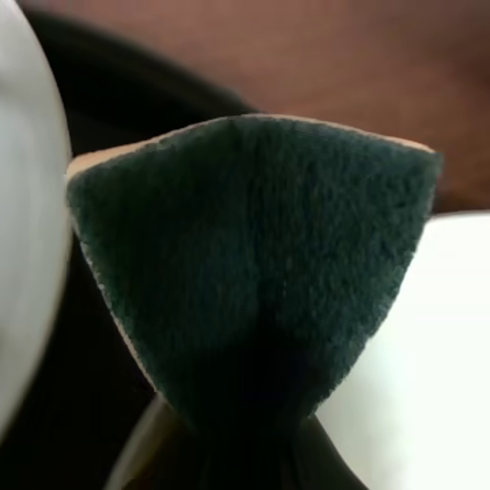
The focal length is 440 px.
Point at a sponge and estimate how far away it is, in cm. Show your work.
Location: (255, 259)
Endpoints: (115, 317), (419, 233)
Size in the image = √((419 - 115)² + (317 - 233)²) = 315 px
Physical size ≈ 4.8 cm
Distance from the camera = focal length · physical size / size in the image = 440 · 4.8 / 315 = 6.7 cm
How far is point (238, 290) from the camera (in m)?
0.069
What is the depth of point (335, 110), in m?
0.167
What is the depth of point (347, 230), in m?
0.067
